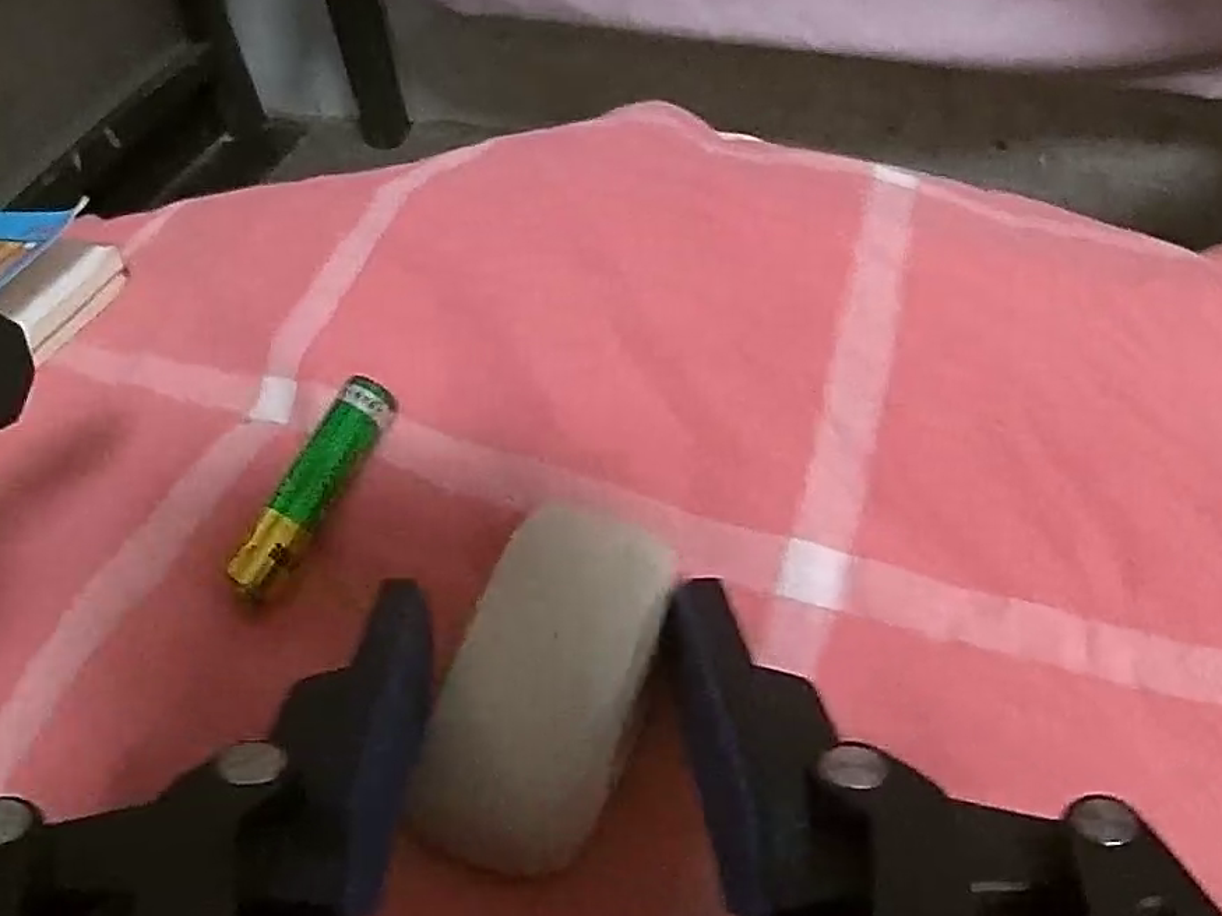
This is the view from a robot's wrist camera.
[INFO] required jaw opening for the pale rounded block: 0.024 m.
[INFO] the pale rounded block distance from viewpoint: 0.101 m.
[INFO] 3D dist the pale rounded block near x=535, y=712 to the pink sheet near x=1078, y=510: 0.092 m.
